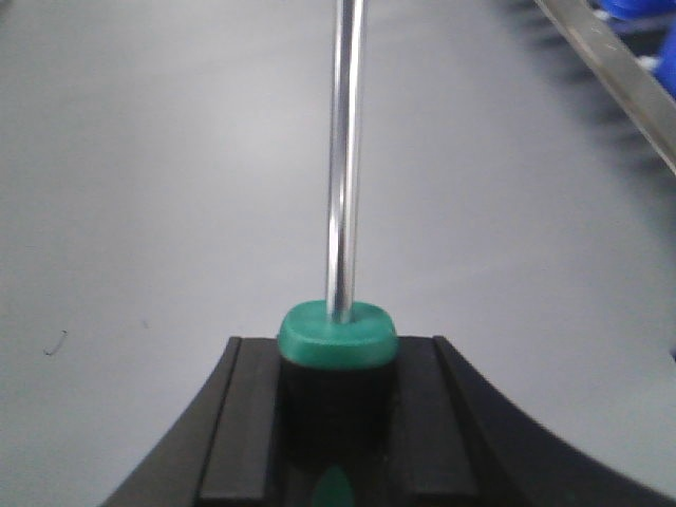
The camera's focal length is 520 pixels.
Input: How far away from the viewer does the spot at pixel (508,104) sit? No need to be exact.
Output: ~155 cm
Input: From where this photo was taken, how far away is the spot at pixel (82,29)? No need to be exact.
Output: ~203 cm
Input: What is the distance between the camera and the spot at pixel (196,152)? No need to be exact.
Output: ~163 cm
Input: How far back from the lens is the spot at pixel (513,412)? No need to be exact.
Output: ~8 cm
Input: distance camera the spot at pixel (625,319)
No need to be exact.
Output: ~117 cm
Input: depth of the spot at pixel (150,200)
No need to be exact.
Output: ~155 cm
Input: what is distance of the spot at pixel (88,402) to the camera
No need to be exact.
Output: ~126 cm
